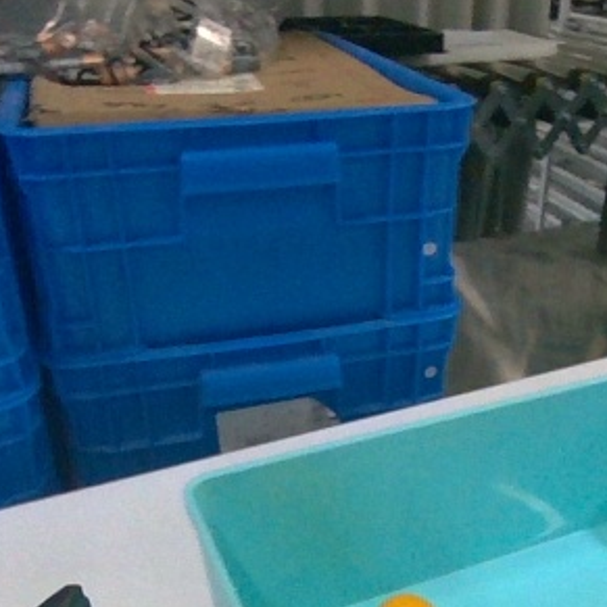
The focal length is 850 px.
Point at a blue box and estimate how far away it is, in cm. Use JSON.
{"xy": [207, 230], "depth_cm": 57.3}
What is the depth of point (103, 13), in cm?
69.5
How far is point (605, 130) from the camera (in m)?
1.770
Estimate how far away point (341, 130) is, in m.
0.569
